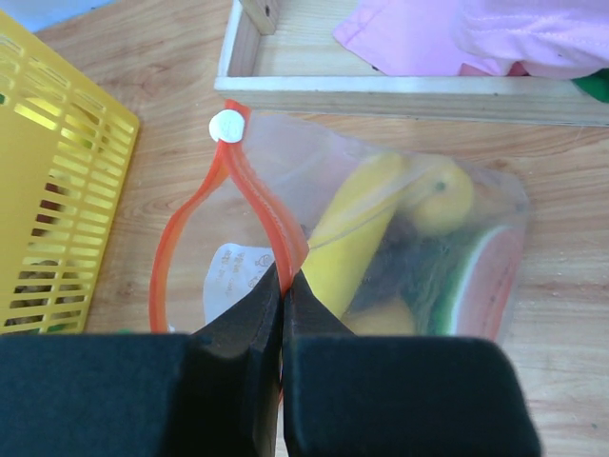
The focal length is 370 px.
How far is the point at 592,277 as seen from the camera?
0.30 metres

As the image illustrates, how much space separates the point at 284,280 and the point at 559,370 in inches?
11.41

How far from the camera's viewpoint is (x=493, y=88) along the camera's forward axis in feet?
0.97

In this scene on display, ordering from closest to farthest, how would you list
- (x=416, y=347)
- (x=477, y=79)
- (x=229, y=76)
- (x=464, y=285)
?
(x=416, y=347)
(x=477, y=79)
(x=464, y=285)
(x=229, y=76)

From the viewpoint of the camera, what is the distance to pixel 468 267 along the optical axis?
1.069 ft

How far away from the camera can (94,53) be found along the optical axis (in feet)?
1.81

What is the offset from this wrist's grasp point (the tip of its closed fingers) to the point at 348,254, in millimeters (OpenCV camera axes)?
(50, 7, 197)

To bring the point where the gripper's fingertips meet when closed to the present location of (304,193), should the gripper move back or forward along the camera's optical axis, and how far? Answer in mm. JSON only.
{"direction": "forward", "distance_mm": 227}

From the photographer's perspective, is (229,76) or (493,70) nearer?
(493,70)

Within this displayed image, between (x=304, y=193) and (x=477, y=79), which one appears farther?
(x=304, y=193)

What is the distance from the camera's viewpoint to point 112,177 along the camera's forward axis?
452 mm

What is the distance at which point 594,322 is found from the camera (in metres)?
0.29

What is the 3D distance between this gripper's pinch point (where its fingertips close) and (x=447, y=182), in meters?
0.24

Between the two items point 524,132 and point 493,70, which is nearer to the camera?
point 493,70

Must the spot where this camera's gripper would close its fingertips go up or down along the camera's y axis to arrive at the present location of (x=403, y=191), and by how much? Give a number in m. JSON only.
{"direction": "up", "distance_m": 0.051}

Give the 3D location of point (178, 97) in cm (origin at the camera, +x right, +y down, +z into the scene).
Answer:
(-16.0, -16.7, 47.9)

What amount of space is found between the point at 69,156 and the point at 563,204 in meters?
0.48

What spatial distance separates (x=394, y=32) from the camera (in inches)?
15.04

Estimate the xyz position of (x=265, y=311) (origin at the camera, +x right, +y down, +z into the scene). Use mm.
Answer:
(-9, 22, 95)

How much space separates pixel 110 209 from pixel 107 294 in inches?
4.22

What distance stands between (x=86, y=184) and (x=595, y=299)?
1.661 feet

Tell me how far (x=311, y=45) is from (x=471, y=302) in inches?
12.56

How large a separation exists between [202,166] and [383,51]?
24.1 cm

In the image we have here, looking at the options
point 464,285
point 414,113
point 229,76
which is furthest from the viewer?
point 229,76

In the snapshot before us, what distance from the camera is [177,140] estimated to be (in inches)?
18.39

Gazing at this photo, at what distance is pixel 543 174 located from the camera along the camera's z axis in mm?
322

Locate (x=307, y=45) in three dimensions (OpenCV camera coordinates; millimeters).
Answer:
(7, -206, 419)
